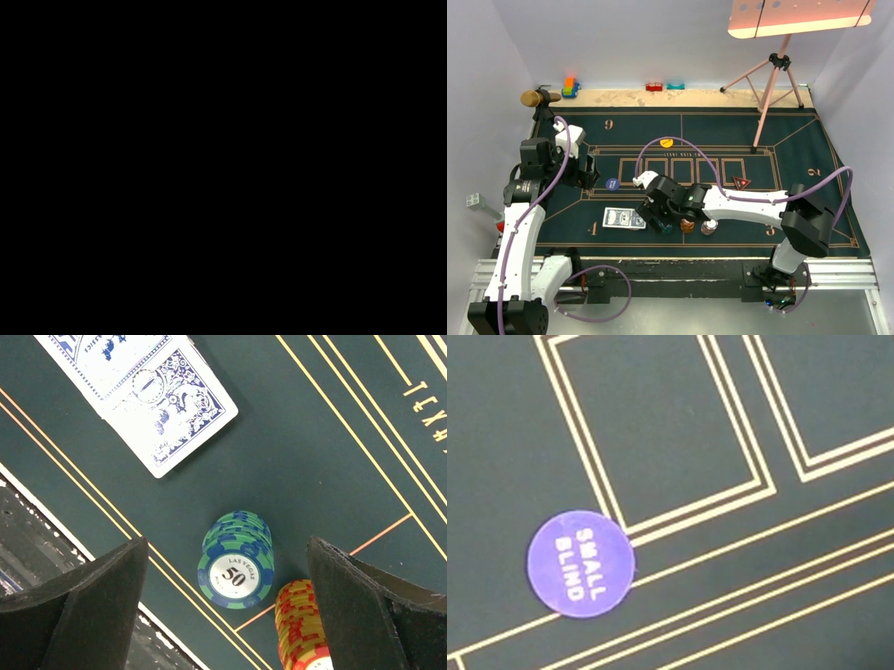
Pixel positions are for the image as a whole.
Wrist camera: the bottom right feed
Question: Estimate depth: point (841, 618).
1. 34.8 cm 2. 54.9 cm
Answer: 1.

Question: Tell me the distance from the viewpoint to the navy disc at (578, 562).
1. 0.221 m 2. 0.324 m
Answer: 2.

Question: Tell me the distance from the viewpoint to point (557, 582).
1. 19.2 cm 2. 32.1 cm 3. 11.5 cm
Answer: 2.

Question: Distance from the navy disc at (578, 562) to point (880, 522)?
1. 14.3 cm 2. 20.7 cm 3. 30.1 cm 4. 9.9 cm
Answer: 1.

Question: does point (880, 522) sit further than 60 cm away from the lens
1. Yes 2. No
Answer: 2.

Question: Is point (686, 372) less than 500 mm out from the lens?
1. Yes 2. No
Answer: 1.

